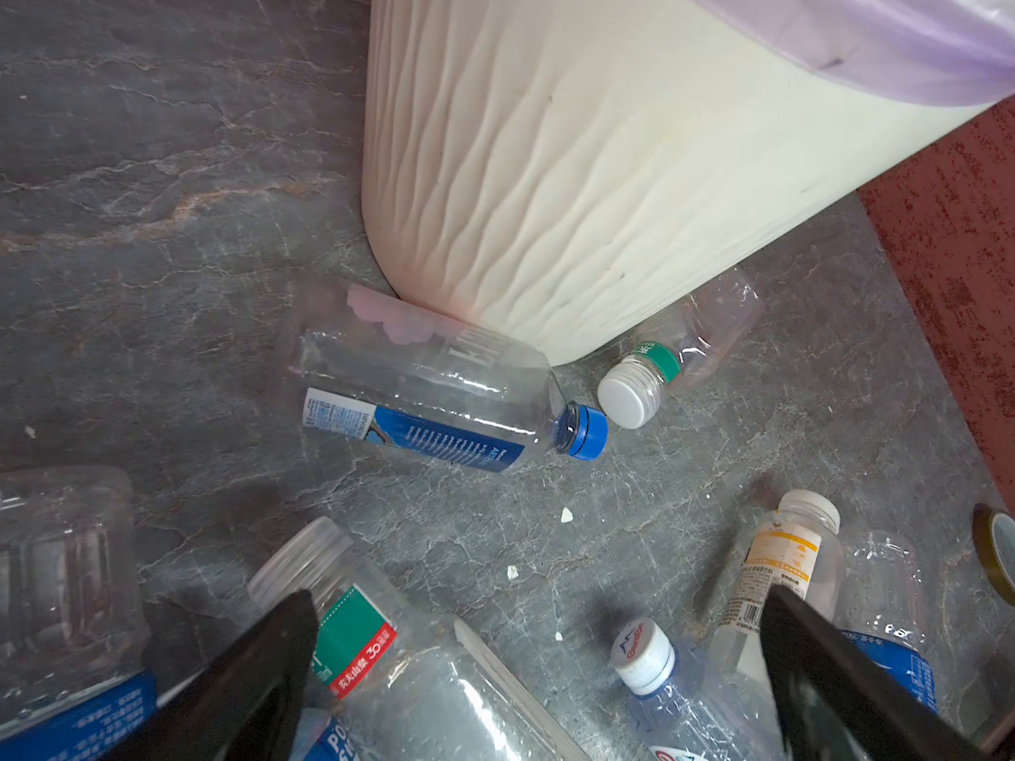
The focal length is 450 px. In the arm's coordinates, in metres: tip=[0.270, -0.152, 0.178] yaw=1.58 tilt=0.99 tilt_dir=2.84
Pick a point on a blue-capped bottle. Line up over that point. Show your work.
Blue-capped bottle: at (389, 374)
Going straight down, the gripper lands at: (408, 605)
Error right in the image: about -0.024 m
Error up in the image: about 0.090 m
Image right, in the arm's axes = (cos(yaw), sin(yaw)) = (cos(1.58), sin(1.58)) = (-0.009, 1.000)
Image up, in the arm's axes = (-sin(yaw), cos(yaw)) = (-1.000, -0.009)
Move = error right * image right + error up * image up = -0.024 * (-0.009, 1.000) + 0.090 * (-1.000, -0.009) = (-0.090, -0.025) m
Target = tip + move = (0.270, -0.152) + (-0.090, -0.025) = (0.180, -0.177) m
Distance to move = sqrt((-0.090)^2 + (-0.025)^2) = 0.093 m
Lined up before the move (within 0.02 m)? 0.093 >= 0.02, so no
